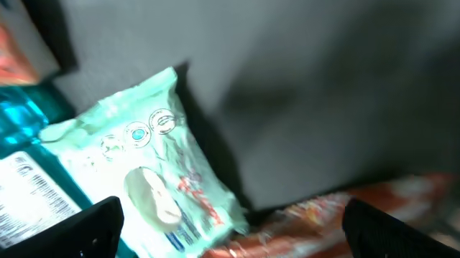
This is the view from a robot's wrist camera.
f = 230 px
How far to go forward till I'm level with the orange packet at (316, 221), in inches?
Moving straight along its axis, the tool tip reaches the level of the orange packet at (316, 221) after 1.8 inches.
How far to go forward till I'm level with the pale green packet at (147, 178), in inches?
Moving straight along its axis, the tool tip reaches the level of the pale green packet at (147, 178) after 1.6 inches.
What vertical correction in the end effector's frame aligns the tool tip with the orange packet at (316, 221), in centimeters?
The TCP, moving up or down in the gripper's own frame to center on the orange packet at (316, 221), needs to go 5.7 centimeters down.
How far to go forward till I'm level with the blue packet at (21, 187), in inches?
Moving straight along its axis, the tool tip reaches the level of the blue packet at (21, 187) after 1.2 inches.
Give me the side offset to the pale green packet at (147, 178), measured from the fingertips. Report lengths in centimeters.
Measured left/right from the fingertips, the pale green packet at (147, 178) sits 4.9 centimeters left.
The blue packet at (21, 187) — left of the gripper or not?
yes
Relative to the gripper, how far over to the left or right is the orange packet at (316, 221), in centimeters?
The lateral offset of the orange packet at (316, 221) from the gripper fingertips is 6.0 centimeters right.
